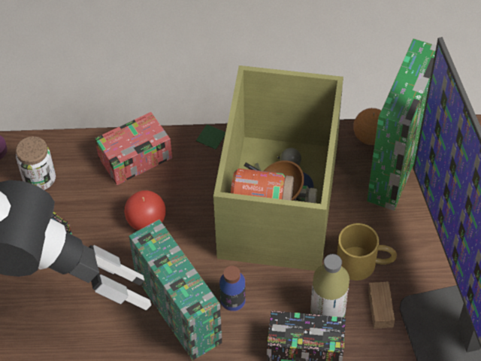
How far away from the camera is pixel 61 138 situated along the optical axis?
8.077 feet

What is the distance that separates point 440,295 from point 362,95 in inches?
47.94

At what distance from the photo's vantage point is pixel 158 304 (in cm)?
220.4

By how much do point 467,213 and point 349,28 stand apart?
5.326 feet

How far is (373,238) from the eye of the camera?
2244mm

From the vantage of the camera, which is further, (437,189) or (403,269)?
(403,269)

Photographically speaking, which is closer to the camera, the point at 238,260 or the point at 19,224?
the point at 19,224

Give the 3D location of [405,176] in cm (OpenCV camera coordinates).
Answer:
(32.2, -0.8, 233.7)

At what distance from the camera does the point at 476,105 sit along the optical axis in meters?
3.343

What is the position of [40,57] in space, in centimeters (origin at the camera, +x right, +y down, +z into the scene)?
(-57.8, -35.5, 346.0)

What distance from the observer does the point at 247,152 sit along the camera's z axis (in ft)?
7.979

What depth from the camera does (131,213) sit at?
2.286 metres

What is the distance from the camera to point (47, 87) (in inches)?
133.78

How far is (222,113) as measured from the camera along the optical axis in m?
3.338

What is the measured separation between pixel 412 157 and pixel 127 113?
3.909 feet

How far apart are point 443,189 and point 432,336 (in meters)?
0.291
